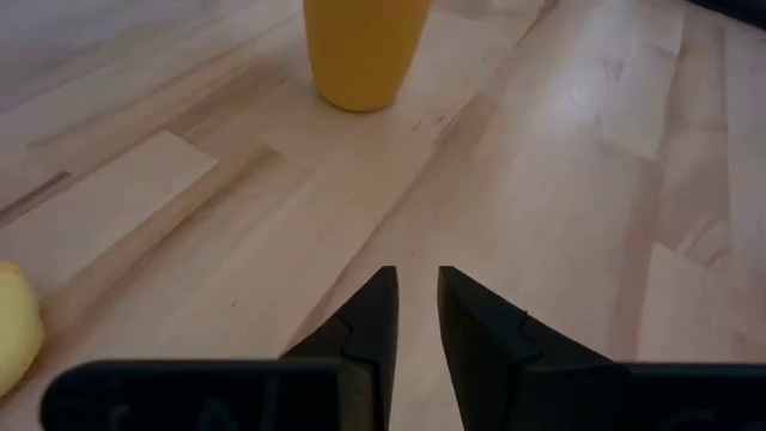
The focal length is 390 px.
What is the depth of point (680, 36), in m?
0.411
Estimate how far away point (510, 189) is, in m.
0.238
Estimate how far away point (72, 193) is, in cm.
18.8
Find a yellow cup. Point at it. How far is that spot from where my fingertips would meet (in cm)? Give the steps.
Where the fingertips would meet: pixel (421, 286), depth ≈ 11.0 cm
Yellow cup: pixel (363, 31), depth ≈ 20.6 cm
Ahead = object depth − fingertip depth = 20.6 − 11.0 = 9.6 cm
Right of the fingertips ≈ -2.2 cm
Down from the fingertips ≈ -11.9 cm
Total distance = √(ahead² + right² + down²) = √(9.6² + (-2.2)² + (-11.9)²) = 15.4 cm
